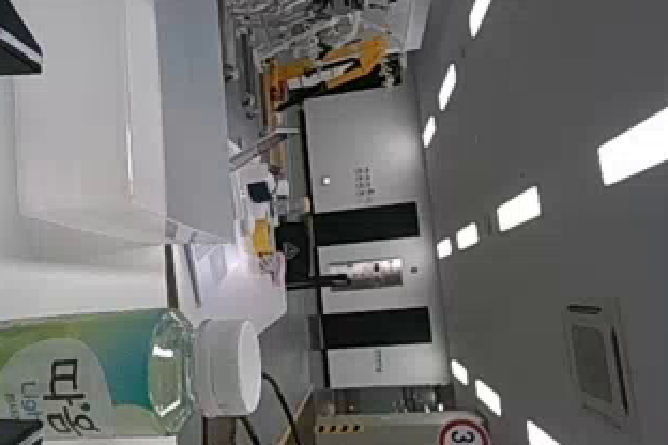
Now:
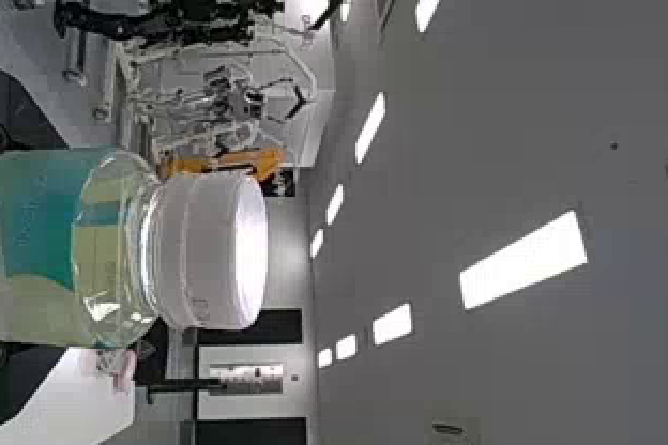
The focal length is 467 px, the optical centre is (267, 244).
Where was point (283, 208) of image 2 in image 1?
[389, 100]
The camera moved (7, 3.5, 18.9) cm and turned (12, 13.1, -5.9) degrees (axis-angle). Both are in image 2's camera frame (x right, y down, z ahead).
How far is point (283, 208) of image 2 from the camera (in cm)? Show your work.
In image 1: (389, 100)
Lens distortion: small
Corrected for the turn = (389, 100) rotated by (-12, -13.1, 5.9) degrees = (285, 212)
Parallax in y = 212 − 208 = 4 px, too small to triangulate
Depth by eye ≈ 776.4 cm
